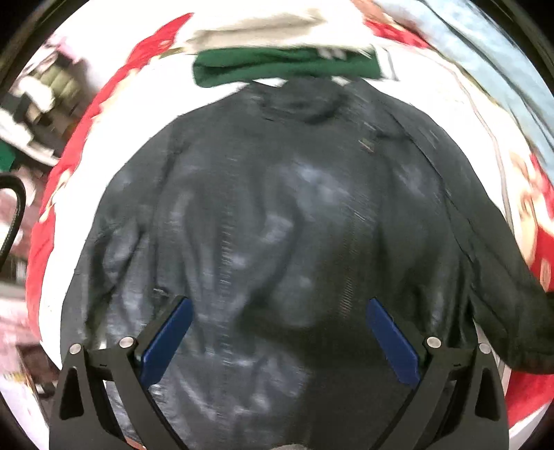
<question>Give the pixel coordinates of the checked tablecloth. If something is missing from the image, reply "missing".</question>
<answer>missing</answer>
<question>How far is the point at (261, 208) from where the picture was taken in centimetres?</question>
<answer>21.3 centimetres</answer>
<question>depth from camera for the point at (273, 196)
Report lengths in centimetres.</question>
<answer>21.7 centimetres</answer>
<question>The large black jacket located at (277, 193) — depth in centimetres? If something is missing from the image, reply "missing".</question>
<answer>21.7 centimetres</answer>
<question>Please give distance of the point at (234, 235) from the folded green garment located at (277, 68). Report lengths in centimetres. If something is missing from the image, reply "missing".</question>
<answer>32.6 centimetres</answer>
